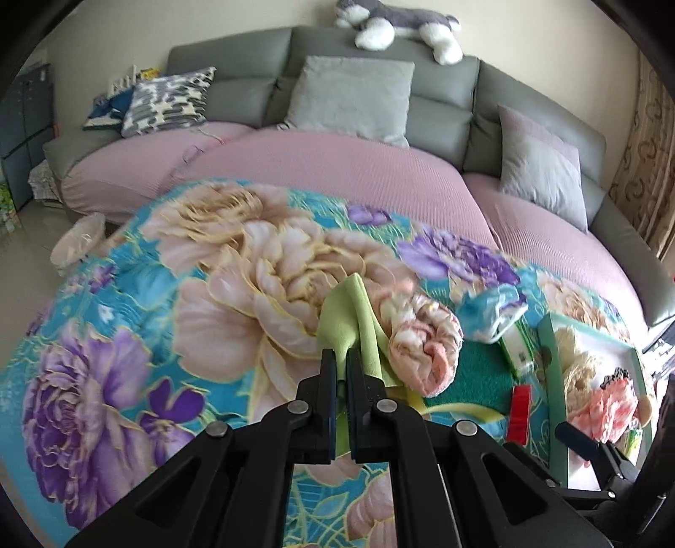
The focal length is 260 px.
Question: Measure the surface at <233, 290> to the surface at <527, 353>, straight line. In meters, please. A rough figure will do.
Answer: 0.28 m

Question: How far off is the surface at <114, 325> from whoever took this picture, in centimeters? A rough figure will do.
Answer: 19 cm

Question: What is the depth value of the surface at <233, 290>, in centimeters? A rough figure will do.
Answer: 24 cm

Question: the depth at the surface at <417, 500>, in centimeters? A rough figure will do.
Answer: 4 cm

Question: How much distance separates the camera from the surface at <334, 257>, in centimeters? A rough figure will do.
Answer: 30 cm

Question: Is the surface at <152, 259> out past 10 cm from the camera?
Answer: Yes

